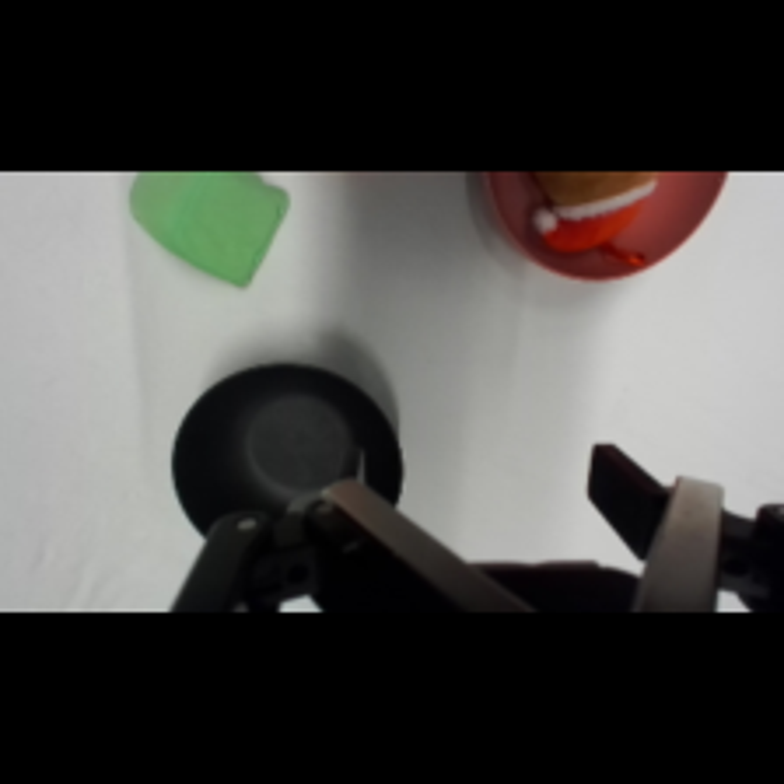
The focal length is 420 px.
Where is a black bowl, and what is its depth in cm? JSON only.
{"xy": [264, 439], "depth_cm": 37.5}
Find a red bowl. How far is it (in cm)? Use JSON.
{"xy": [680, 201], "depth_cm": 31.2}
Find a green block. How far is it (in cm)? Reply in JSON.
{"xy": [225, 225], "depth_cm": 30.8}
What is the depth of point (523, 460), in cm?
40.6
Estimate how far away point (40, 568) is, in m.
0.395
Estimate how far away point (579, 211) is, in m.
0.303
